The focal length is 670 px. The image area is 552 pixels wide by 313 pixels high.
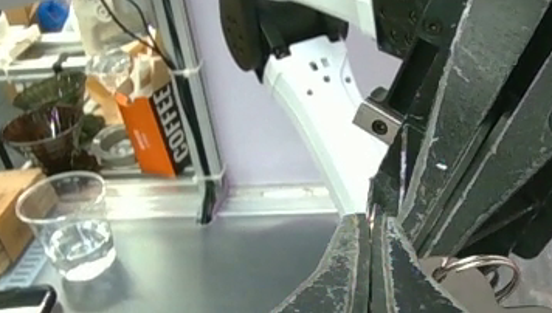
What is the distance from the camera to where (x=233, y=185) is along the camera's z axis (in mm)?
865

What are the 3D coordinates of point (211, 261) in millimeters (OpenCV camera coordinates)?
(-68, 116, 759)

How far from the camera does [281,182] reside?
851 millimetres

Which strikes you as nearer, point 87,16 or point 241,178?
point 241,178

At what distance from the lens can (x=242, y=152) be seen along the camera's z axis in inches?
32.98

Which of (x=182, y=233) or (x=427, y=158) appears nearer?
(x=427, y=158)

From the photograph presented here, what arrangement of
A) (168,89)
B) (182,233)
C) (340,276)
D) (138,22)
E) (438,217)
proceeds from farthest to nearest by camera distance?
(168,89)
(182,233)
(138,22)
(438,217)
(340,276)

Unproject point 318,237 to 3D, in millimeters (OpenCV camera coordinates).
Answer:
(51, 92, 762)

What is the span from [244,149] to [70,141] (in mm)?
252

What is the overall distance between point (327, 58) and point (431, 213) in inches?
14.85

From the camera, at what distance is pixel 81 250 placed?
760mm

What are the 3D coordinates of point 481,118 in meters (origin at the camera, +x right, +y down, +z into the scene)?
(0.053, -0.010, 0.165)

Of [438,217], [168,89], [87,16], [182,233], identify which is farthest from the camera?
[87,16]

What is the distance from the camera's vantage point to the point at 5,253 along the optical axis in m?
0.789

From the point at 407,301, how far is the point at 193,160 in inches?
29.37

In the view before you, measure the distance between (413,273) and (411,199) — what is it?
2.33 inches

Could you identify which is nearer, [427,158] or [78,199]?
[427,158]

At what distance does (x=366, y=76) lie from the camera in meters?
0.685

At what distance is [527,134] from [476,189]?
0.020m

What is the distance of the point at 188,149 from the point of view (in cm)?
90.3

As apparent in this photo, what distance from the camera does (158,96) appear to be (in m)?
0.864

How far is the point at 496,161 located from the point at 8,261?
0.728m

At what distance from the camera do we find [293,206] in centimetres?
81.8
